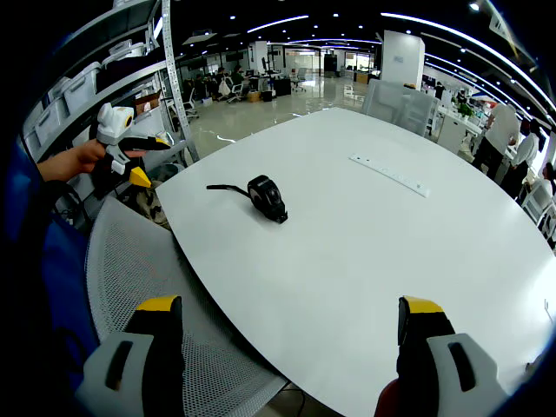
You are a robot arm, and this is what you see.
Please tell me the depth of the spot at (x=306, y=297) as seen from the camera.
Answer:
29.6 centimetres
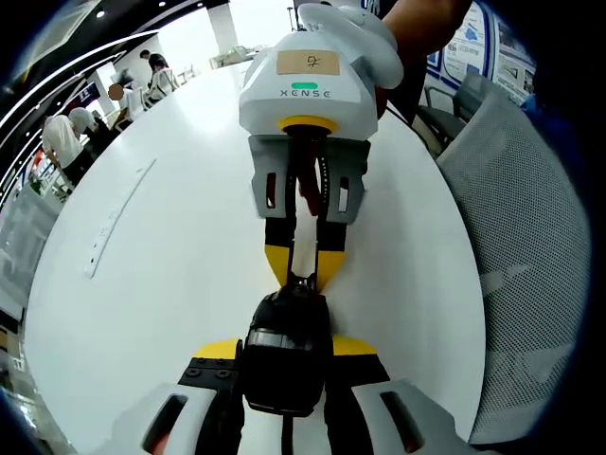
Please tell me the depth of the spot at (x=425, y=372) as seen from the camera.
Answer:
12.7 centimetres
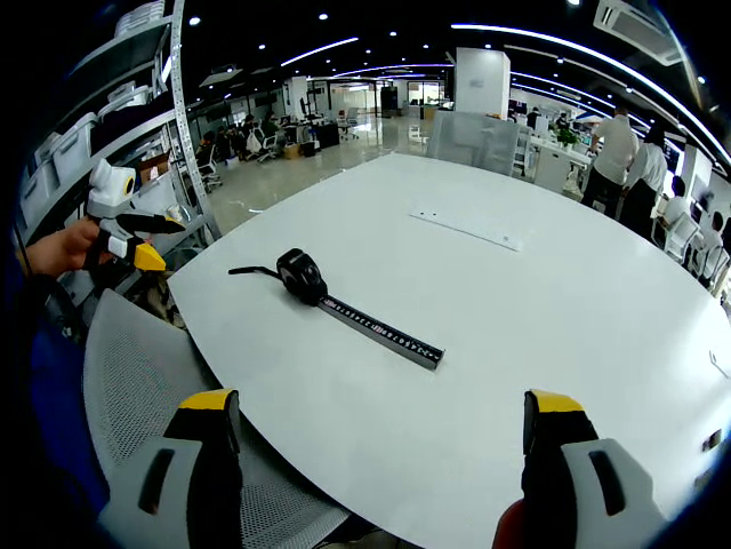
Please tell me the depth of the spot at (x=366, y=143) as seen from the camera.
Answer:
464.2 centimetres
